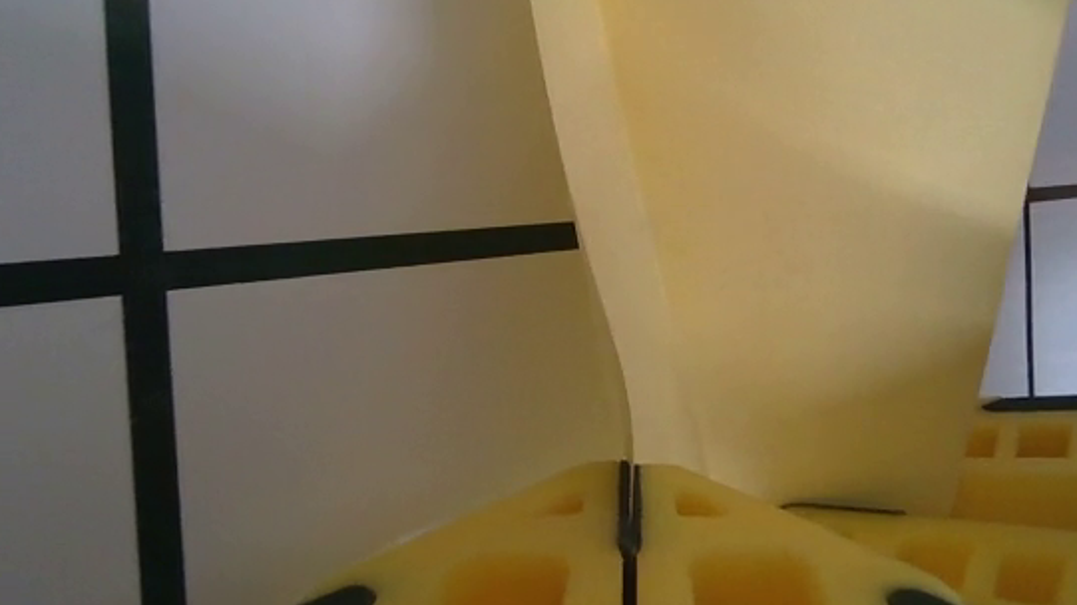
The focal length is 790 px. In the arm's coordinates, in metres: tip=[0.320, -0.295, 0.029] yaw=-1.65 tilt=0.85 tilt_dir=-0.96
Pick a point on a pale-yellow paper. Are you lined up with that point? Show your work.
Pale-yellow paper: at (823, 130)
Going straight down, the gripper lands at: (537, 467)
Gap right in the image ≈ 0.034 m
Gap up in the image ≈ 0.048 m
Image right, in the arm's axes = (cos(yaw), sin(yaw)) = (cos(-1.65), sin(-1.65)) = (-0.079, -0.997)
Image up, in the arm's axes = (-sin(yaw), cos(yaw)) = (0.997, -0.079)
Move = gap right × image right + gap up × image up = 0.034 × (-0.079, -0.997) + 0.048 × (0.997, -0.079) = (0.045, -0.038) m
Target = tip + move = (0.320, -0.295) + (0.045, -0.038) = (0.365, -0.333) m
Length of the move = √(0.045² + (-0.038)²) = 0.059 m
Lined up (within 0.02 m)? 0.059 ≥ 0.02, so no
